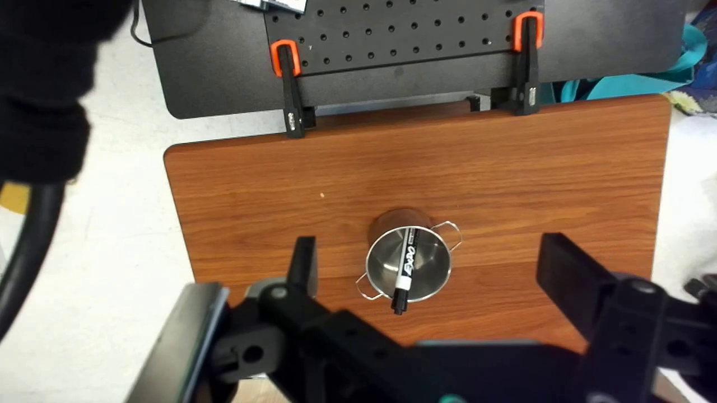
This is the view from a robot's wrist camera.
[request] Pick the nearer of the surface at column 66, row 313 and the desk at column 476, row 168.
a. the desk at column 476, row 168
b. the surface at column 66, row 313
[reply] a
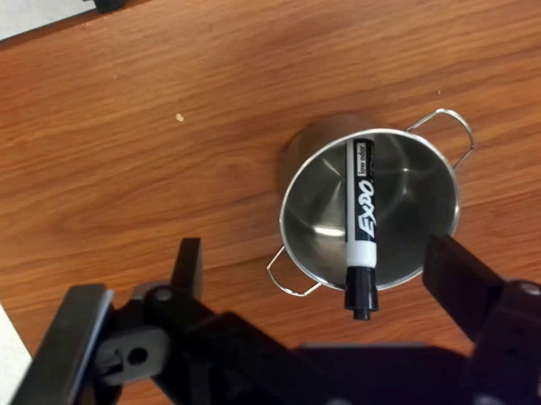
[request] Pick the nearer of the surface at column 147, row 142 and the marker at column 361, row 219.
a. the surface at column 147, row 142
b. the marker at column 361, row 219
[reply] b
